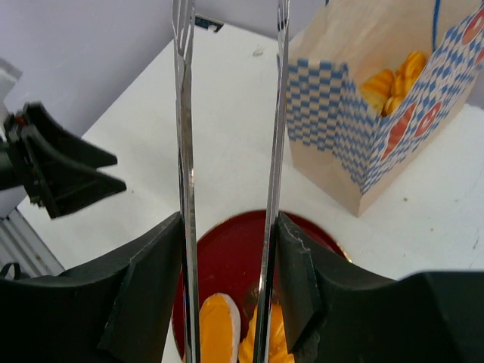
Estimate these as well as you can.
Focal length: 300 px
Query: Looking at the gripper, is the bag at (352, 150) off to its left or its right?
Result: right
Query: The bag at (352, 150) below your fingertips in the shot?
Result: no
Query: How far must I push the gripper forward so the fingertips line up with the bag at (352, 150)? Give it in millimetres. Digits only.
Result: 185
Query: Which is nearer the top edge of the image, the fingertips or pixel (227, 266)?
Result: the fingertips
